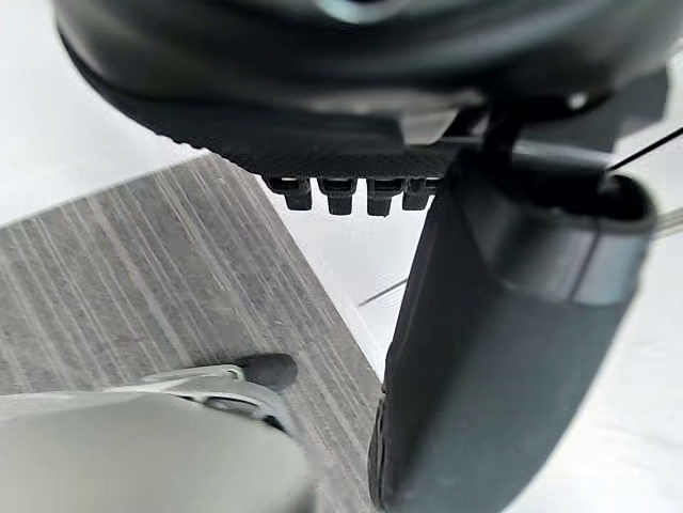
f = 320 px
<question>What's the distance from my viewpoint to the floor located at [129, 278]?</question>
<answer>Maybe 55.7 centimeters.</answer>
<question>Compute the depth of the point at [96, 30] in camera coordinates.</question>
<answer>Looks like 4.5 centimeters.</answer>
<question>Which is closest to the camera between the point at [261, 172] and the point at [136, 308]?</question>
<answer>The nearer one is the point at [261, 172].</answer>
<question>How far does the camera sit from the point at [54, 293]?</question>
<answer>Looks like 52.0 centimeters.</answer>
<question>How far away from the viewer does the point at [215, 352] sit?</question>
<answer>Somewhere near 57.0 centimeters.</answer>
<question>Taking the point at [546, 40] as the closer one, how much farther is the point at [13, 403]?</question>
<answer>3.8 centimeters behind.</answer>
